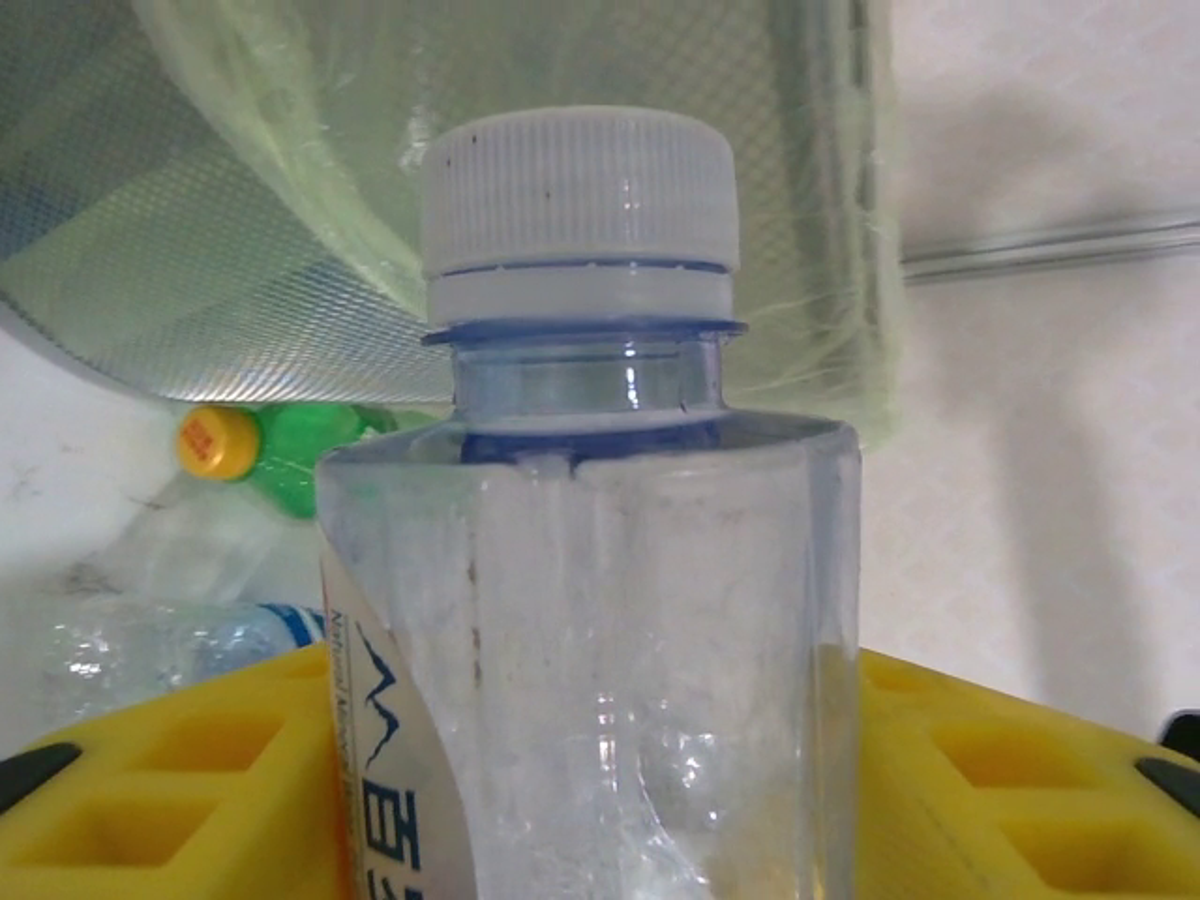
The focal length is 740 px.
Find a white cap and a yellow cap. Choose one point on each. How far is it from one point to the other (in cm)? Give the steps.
White cap: pixel (569, 186), depth ≈ 6.1 cm
Yellow cap: pixel (218, 439), depth ≈ 28.9 cm
Offset across the image ≈ 14.9 cm
Depth offset = 28.9 - 6.1 = 22.8 cm
Straight-line distance = √(offset across the image² + depth offset²) = √(14.9² + 22.8²) = 27.2 cm
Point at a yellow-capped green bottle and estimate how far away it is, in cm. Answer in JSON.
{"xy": [269, 449], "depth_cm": 31.0}
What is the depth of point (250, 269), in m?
0.193
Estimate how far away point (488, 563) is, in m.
0.054
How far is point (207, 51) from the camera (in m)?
0.145
